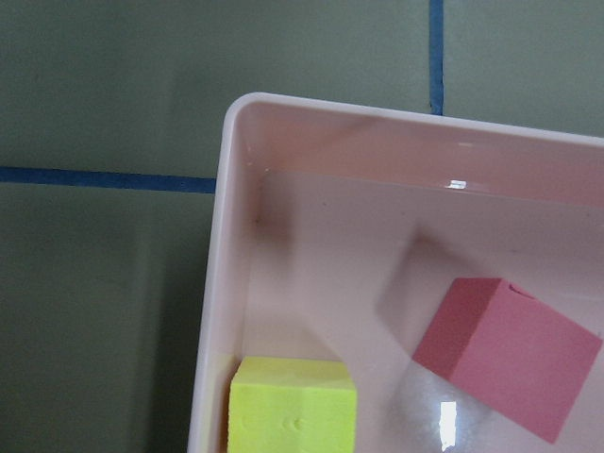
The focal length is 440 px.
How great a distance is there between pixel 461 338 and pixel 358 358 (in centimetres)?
7.1

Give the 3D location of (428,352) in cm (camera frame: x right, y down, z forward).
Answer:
(7.6, 7.4, 26.5)

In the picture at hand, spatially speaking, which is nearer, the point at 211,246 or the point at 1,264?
the point at 211,246

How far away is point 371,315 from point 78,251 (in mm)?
191

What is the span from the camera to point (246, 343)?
278 millimetres

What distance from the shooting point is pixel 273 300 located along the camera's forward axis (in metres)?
0.281

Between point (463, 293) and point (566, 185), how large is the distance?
3.46 inches

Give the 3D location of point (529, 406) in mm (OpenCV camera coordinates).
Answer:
(116, 90, 223)

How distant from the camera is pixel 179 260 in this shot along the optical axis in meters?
0.281

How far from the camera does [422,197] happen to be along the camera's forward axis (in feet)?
0.958

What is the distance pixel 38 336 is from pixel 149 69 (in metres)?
0.185

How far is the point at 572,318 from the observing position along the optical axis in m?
0.291

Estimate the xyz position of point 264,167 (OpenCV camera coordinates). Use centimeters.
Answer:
(-2.4, -4.0, 28.3)

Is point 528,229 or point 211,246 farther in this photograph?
point 528,229

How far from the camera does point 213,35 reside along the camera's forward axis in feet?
0.967

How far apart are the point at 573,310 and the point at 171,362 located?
265 millimetres

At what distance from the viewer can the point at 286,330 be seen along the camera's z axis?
0.280 meters

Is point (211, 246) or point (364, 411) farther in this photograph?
point (364, 411)

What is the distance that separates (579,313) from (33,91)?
389 mm

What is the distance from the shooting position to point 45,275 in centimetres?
27.6

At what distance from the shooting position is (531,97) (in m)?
0.304
